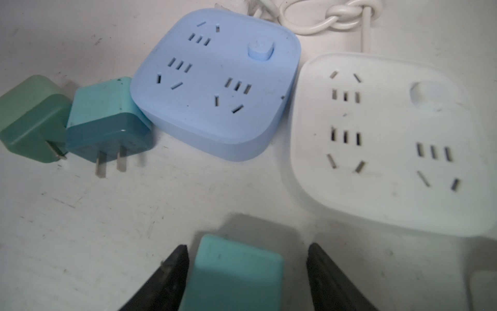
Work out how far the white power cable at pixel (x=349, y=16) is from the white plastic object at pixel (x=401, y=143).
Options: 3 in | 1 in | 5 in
5 in

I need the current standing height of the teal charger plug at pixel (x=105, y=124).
1 in

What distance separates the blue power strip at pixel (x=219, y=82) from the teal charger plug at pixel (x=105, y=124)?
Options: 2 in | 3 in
3 in

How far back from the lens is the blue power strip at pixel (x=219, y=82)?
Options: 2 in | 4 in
4 in

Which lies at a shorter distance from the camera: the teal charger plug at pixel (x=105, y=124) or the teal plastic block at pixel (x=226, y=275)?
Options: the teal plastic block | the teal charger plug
the teal plastic block

